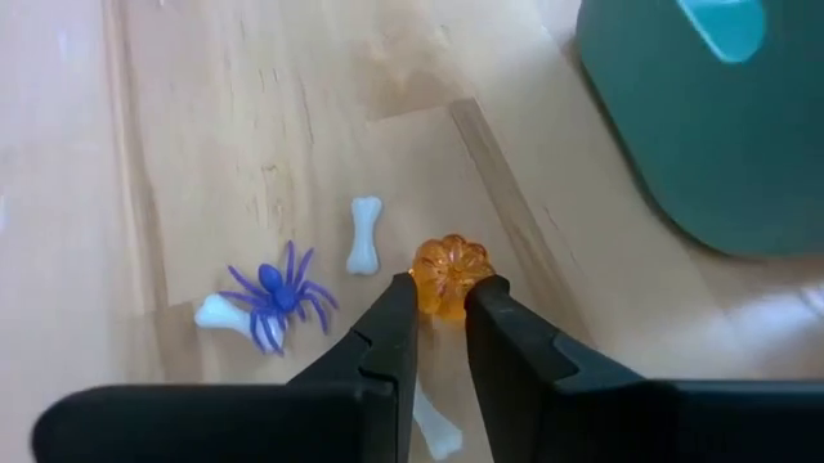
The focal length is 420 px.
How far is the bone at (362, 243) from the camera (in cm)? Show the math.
Physical span ≈ 2.5 cm
Endpoints: (361, 274), (366, 197)
Span in the image = √((366 − 361)² + (274 − 197)²) = 77 px
Depth = focal length × physical span ÷ span in the image = 420 × 2.5 ÷ 77 = 13.6 cm
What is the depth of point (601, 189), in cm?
14.5
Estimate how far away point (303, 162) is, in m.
0.142
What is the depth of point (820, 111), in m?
0.082
